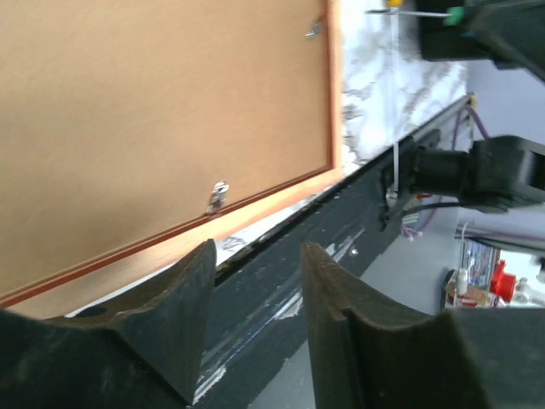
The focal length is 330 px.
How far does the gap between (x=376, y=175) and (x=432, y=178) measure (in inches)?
3.57

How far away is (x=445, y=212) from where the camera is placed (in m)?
0.649

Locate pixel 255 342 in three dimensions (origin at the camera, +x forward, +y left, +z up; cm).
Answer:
(27.4, 1.6, -11.0)

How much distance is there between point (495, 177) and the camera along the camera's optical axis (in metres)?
0.372

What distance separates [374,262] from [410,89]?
228 millimetres

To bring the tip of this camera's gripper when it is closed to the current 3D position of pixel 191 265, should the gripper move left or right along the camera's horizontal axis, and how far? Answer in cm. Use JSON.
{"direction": "left", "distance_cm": 2.1}

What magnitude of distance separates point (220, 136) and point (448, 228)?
632mm

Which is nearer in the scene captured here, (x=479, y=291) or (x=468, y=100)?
(x=468, y=100)

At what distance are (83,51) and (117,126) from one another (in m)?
0.033

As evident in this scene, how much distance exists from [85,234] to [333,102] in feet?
0.669

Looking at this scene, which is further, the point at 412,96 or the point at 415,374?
the point at 412,96

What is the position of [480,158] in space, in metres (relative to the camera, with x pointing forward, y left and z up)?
(0.391, -0.244, 0.059)

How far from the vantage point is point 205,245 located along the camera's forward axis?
0.135 m

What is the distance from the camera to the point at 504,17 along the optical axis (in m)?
0.185

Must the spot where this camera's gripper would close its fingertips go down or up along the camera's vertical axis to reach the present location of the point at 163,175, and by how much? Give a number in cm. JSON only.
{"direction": "up", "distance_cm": 3.6}

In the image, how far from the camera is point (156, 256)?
0.173 metres

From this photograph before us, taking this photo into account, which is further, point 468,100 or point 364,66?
point 468,100

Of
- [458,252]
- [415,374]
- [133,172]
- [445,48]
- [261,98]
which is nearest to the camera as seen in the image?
[415,374]

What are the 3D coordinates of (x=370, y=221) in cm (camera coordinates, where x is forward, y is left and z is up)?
(40.1, -11.6, -1.5)

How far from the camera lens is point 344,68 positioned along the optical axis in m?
0.305

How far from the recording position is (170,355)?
0.083m

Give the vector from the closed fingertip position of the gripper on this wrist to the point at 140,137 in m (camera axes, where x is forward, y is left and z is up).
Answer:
(0.015, 0.060, 0.054)

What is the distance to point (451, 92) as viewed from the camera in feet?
1.839

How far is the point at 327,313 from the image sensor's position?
0.285 feet

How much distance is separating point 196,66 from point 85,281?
0.122 m

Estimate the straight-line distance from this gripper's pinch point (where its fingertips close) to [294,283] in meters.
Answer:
0.166

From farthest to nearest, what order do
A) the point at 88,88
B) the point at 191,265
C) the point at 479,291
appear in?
1. the point at 479,291
2. the point at 88,88
3. the point at 191,265
